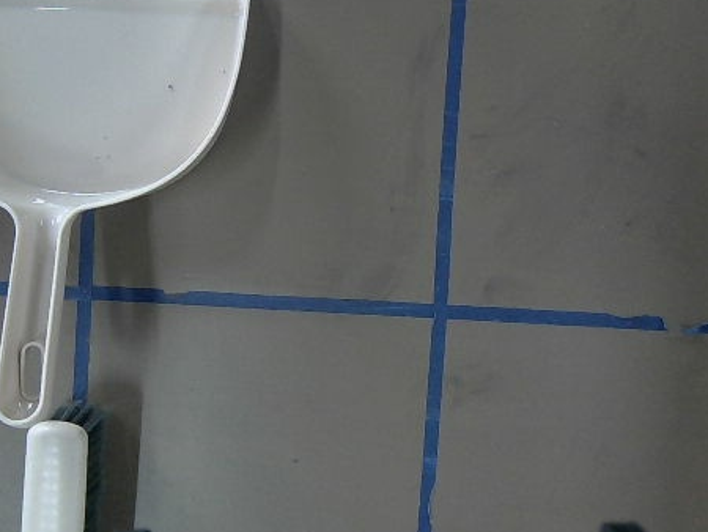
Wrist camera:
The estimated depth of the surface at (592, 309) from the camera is 50.2 cm.
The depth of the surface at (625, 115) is 49.9 cm.
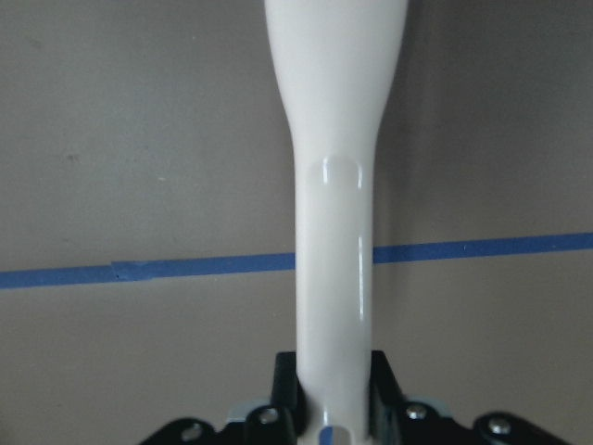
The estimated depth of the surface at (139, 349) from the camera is 22.8 cm.
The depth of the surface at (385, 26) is 11.5 cm.
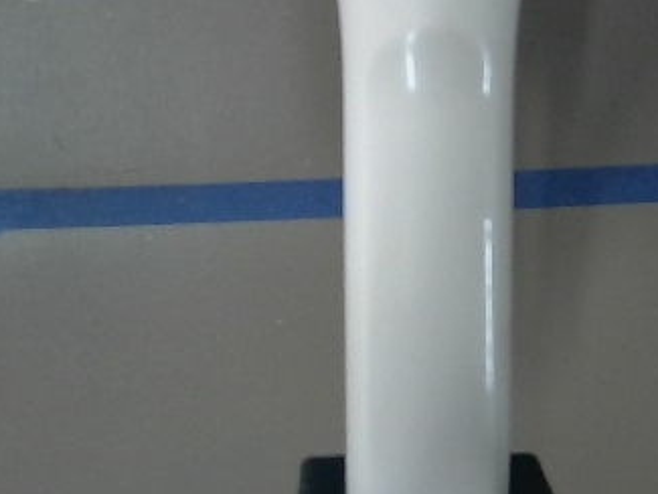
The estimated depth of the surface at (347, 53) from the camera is 12.6 cm.
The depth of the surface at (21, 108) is 18.7 cm.
